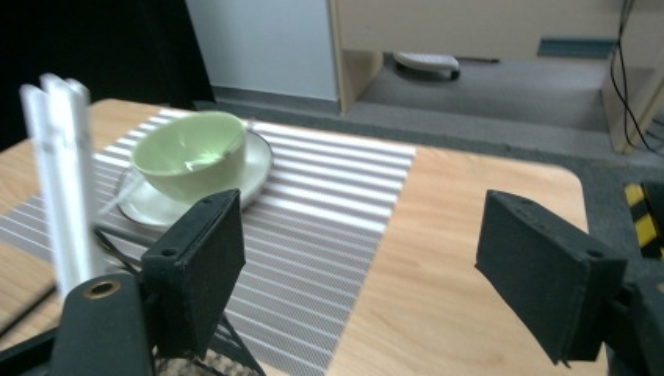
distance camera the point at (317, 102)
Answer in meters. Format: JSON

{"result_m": 1.71}

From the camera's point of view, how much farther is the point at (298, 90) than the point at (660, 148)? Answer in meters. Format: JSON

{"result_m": 0.50}

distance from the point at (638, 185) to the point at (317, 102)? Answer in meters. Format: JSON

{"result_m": 1.30}

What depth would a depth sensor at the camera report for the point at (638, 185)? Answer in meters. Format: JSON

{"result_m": 1.10}

